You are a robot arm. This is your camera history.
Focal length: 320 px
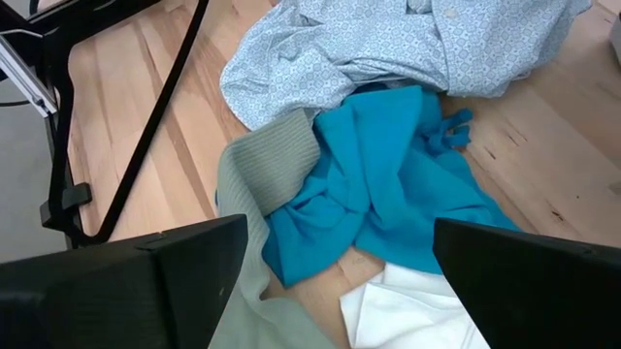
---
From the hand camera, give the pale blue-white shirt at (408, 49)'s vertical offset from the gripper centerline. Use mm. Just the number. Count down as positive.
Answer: -62
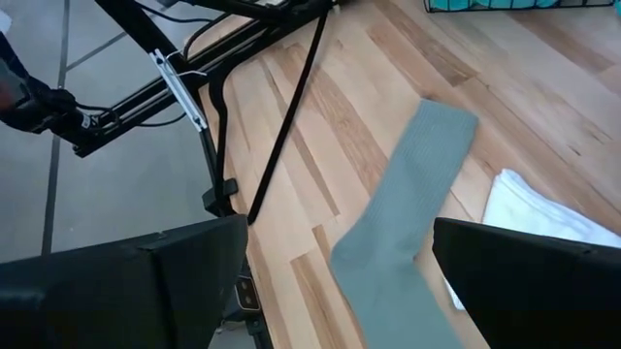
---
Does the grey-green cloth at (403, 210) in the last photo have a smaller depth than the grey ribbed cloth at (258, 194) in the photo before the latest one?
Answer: No.
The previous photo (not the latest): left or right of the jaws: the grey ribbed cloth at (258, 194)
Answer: left
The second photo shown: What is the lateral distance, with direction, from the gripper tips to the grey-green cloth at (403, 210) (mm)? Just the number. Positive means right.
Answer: 101
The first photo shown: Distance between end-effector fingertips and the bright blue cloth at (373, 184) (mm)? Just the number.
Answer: 157
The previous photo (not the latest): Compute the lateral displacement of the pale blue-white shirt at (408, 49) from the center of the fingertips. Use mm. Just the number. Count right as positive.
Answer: 52
